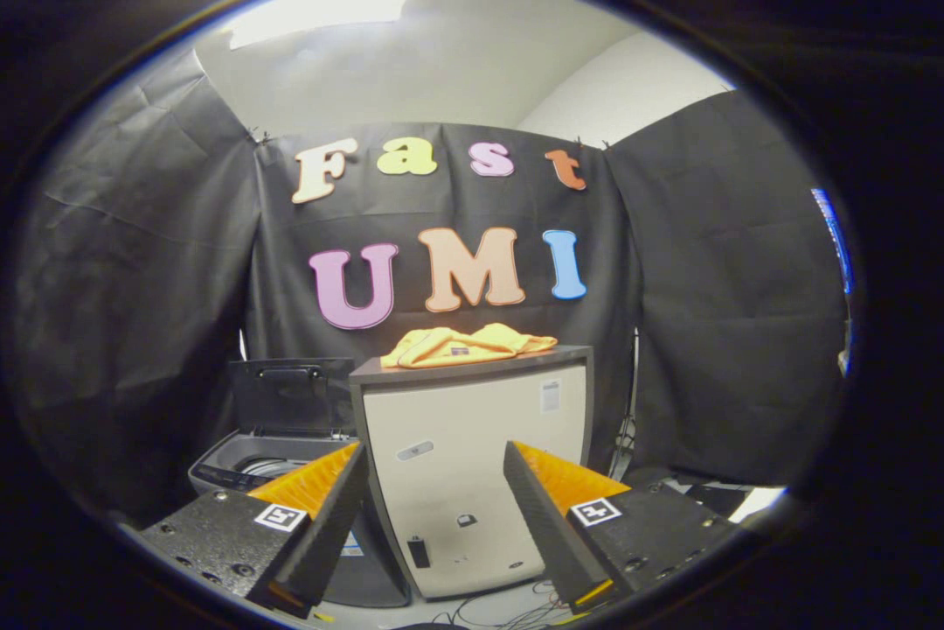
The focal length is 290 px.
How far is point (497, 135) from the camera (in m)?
0.94
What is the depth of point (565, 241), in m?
0.92
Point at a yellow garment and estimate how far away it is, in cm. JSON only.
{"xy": [431, 346], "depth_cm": 41.8}
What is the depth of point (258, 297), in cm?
78.3
